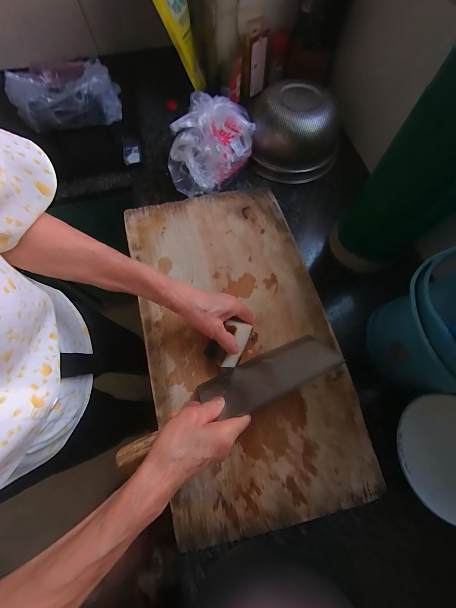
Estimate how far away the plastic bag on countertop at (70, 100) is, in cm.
58.9
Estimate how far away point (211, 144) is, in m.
0.419
